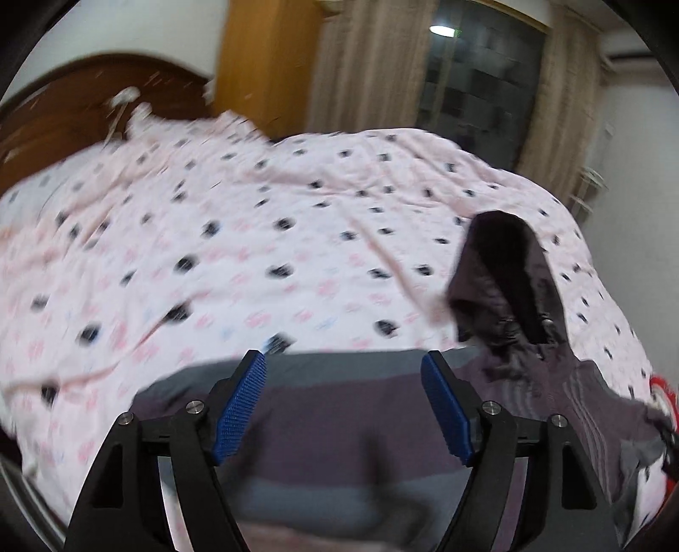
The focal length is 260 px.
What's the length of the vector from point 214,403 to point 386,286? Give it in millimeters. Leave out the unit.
308
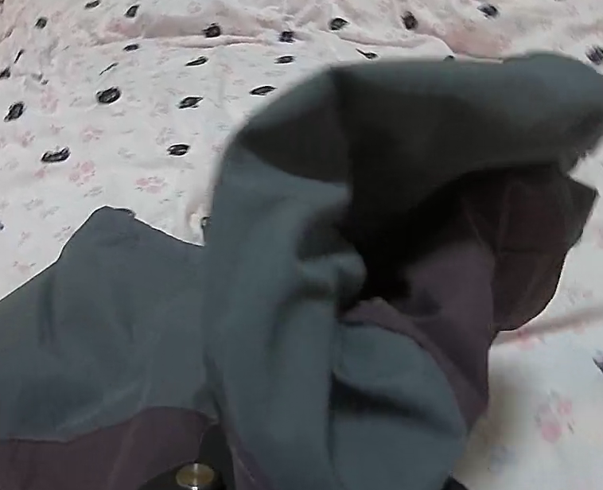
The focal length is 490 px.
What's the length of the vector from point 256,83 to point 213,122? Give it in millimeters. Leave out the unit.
119
